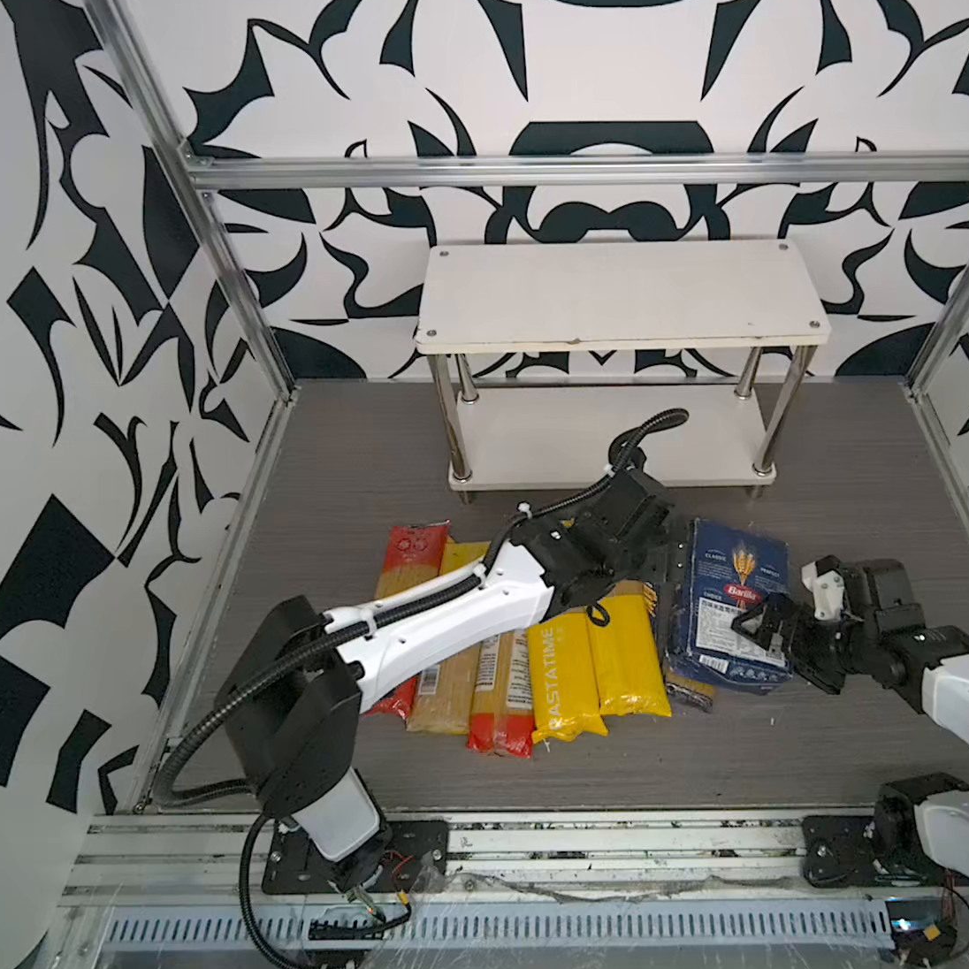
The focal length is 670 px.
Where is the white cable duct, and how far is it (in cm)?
(675, 922), 71.5 cm
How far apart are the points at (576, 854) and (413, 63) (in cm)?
98.1
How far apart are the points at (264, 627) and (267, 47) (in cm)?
75.1
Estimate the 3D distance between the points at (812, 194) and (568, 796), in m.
0.89
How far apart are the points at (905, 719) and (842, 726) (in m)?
0.23
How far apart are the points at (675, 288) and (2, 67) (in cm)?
83.8
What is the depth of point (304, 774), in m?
0.45
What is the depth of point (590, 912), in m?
0.72
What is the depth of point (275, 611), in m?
0.46
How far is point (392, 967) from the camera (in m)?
0.69
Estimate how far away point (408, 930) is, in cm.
71.1
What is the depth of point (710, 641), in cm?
82.4
